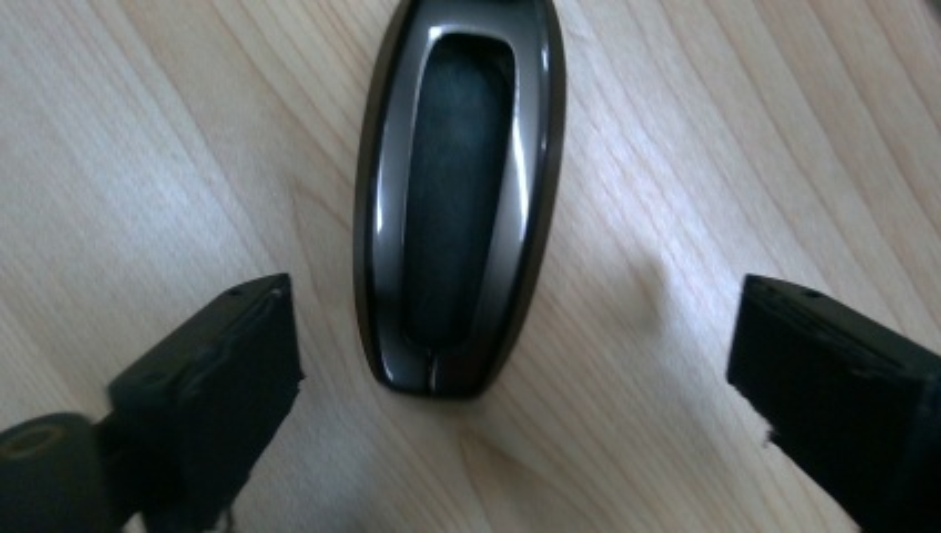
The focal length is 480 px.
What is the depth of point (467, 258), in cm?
9.8
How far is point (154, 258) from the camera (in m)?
0.12
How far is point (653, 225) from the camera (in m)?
0.11
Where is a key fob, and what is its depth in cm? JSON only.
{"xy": [462, 189], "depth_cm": 9.5}
